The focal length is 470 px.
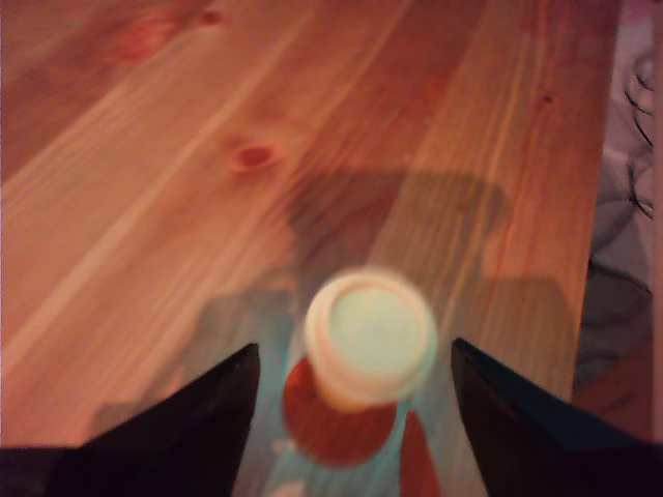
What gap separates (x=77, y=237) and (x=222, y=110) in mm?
87

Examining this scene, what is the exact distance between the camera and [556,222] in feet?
0.70

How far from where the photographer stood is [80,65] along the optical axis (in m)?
0.22

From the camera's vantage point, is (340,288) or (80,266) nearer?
(340,288)

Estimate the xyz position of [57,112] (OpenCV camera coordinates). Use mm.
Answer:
(-118, -59, 204)

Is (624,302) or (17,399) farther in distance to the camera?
(624,302)

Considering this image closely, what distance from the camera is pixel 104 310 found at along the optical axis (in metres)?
0.16

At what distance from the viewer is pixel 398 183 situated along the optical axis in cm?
21.1

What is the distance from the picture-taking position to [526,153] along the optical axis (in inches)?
9.24

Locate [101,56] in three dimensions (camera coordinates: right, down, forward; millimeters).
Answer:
(-110, -92, 227)

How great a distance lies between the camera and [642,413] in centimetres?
36.4

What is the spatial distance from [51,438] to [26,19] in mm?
208

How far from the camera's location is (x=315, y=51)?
25.4cm

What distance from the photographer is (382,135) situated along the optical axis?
0.23 meters

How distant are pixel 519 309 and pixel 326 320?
0.317 ft

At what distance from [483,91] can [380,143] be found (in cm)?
7.6

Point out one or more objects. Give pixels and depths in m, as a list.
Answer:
- capsule (369, 337): 0.124 m

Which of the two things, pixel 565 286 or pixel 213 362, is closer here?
pixel 213 362
